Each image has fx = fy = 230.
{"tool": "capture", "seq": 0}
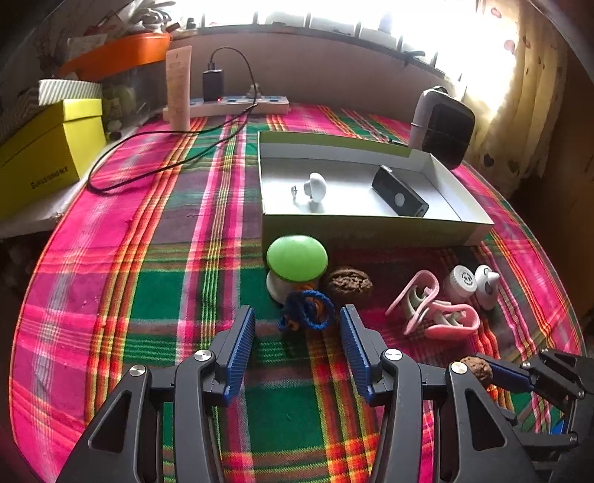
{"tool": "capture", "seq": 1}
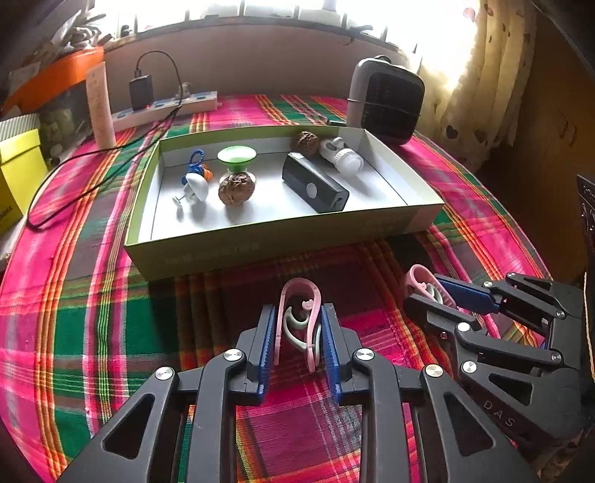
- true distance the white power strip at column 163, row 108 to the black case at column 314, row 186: 0.347 m
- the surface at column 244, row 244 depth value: 0.129 m
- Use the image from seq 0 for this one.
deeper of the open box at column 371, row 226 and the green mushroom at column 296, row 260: the open box
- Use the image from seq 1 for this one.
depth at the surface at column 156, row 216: 0.160 m
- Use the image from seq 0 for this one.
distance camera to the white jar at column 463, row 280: 0.143 m
